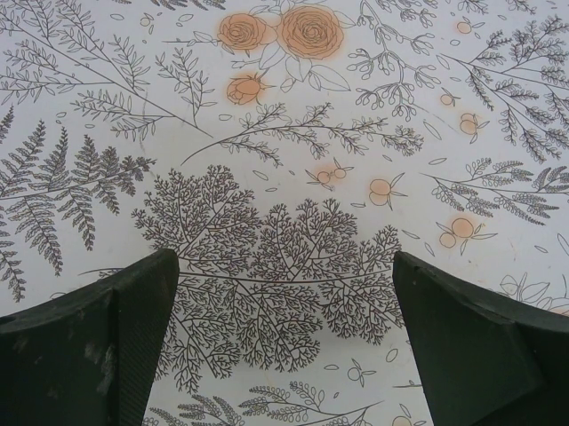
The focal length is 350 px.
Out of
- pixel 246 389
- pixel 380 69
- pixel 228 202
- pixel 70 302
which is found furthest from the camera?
pixel 380 69

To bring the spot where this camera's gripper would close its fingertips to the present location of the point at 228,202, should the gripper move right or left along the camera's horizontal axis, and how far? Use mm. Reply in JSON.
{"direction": "left", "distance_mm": 28}

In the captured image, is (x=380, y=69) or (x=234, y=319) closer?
(x=234, y=319)

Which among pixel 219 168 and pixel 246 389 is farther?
pixel 219 168

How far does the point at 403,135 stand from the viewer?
19.4cm

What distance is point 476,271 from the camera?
6.95 inches

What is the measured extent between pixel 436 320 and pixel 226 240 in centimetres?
10.3

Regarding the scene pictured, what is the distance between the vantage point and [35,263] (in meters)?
0.166

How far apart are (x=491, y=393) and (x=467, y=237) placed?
0.119m

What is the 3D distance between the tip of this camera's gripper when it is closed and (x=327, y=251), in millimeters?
34

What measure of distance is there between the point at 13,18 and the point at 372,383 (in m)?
0.278

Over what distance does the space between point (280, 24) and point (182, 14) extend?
0.059 m

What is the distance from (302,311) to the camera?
0.547ft

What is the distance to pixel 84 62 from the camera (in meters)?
0.195

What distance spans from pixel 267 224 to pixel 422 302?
0.281ft

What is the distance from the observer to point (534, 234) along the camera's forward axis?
0.183 meters

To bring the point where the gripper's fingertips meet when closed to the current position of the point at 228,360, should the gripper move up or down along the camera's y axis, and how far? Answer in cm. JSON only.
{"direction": "down", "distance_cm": 4.9}

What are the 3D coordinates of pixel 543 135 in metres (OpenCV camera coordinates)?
(0.152, -0.045, 0.199)

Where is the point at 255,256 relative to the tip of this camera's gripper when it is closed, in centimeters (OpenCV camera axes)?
(-1.4, 0.3, 2.3)

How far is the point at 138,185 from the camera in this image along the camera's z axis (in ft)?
0.584

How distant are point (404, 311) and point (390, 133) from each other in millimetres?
104

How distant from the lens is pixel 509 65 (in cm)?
21.0

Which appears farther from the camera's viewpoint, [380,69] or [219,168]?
[380,69]

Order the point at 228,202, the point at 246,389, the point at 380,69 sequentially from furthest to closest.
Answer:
the point at 380,69
the point at 228,202
the point at 246,389

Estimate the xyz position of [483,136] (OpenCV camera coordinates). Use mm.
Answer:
(115, -44, 197)

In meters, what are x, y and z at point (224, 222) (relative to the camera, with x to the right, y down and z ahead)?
(-0.028, 0.004, 0.176)

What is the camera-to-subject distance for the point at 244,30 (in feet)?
0.676
